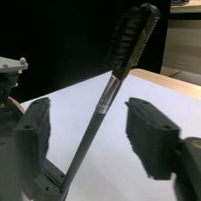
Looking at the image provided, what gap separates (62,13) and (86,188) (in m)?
0.732

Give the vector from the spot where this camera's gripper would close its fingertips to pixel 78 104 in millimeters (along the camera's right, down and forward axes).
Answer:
(-48, 3, 338)

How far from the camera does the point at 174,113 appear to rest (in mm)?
387

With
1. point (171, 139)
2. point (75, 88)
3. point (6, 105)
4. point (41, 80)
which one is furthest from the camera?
point (41, 80)

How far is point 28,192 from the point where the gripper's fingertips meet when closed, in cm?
8.4

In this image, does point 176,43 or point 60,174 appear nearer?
point 60,174

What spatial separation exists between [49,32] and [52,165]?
2.389 ft

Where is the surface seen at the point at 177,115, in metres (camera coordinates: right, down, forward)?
(0.147, 0.030, 0.378)

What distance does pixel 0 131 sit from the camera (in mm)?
159

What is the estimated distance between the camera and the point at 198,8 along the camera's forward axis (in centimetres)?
128.0

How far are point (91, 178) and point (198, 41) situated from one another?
149.8 centimetres

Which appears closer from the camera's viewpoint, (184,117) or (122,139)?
(122,139)

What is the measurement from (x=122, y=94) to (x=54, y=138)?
0.707 ft

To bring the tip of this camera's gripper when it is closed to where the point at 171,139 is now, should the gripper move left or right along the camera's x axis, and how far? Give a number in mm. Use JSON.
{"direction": "right", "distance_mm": 36}

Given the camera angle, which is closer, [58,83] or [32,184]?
[32,184]

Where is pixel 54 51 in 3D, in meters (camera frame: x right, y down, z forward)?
(-0.207, -0.222, 0.802)

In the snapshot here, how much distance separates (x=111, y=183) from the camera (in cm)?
25.6

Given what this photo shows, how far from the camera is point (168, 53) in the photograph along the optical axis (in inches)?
66.08

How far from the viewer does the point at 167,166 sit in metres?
0.081

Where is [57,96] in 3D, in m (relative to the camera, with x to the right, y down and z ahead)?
(-0.122, -0.013, 0.500)

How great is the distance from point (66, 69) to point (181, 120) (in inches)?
24.40

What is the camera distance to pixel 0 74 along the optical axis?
15.4 cm

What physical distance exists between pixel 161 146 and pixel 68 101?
404 millimetres

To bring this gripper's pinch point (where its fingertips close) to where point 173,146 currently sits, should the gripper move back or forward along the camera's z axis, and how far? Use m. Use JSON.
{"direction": "back", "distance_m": 0.035}

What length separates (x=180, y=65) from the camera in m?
1.636

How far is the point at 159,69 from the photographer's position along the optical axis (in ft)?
4.516

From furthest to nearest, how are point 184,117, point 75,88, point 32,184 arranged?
point 75,88
point 184,117
point 32,184
